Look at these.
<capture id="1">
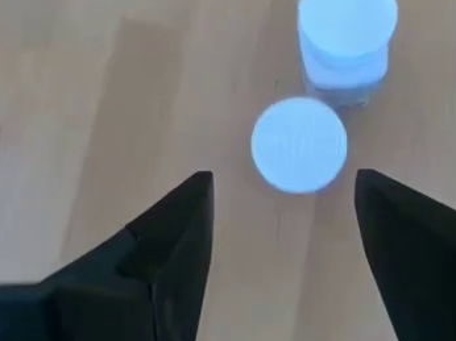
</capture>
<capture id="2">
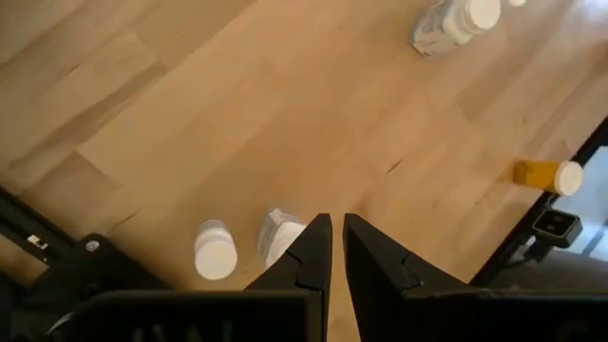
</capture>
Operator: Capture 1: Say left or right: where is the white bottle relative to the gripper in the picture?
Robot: right
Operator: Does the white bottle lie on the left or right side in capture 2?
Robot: right
